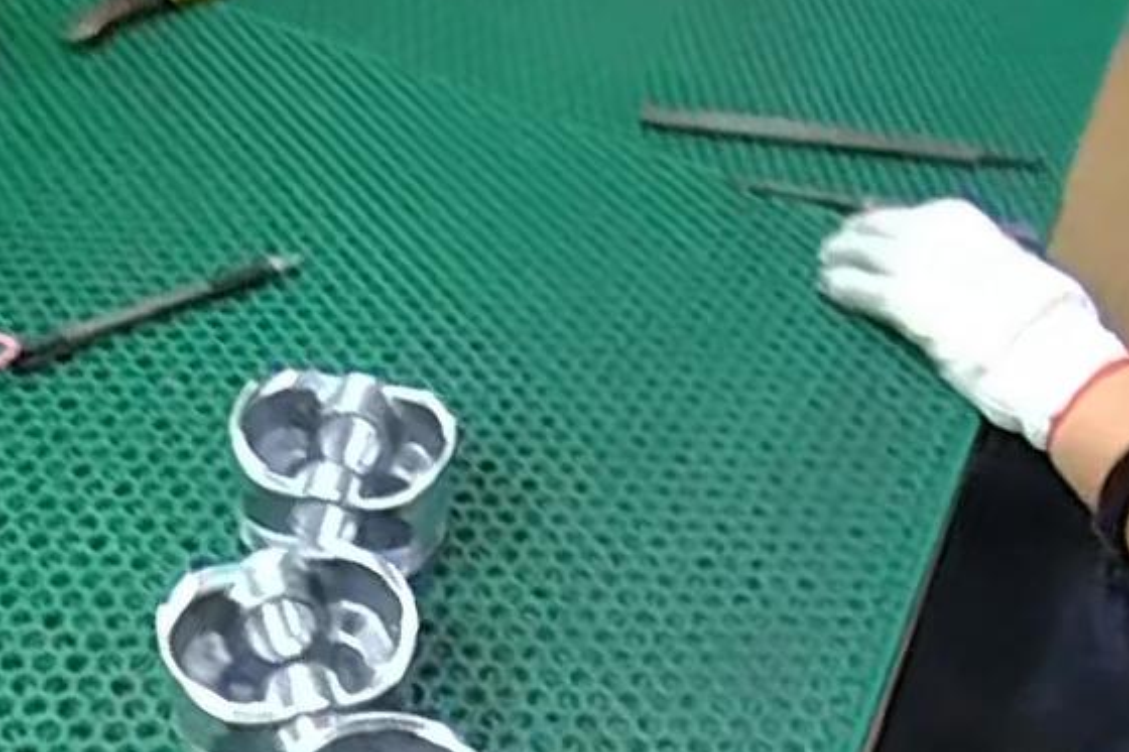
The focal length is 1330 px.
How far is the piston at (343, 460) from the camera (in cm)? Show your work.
Endpoints: (229, 447), (457, 447)
True size ≈ 9.1 cm
Apparent size = 457 - 229 = 228 px
Distance = focal length × true size / apparent size = 1330 × 9.1 / 228 = 53.1 cm
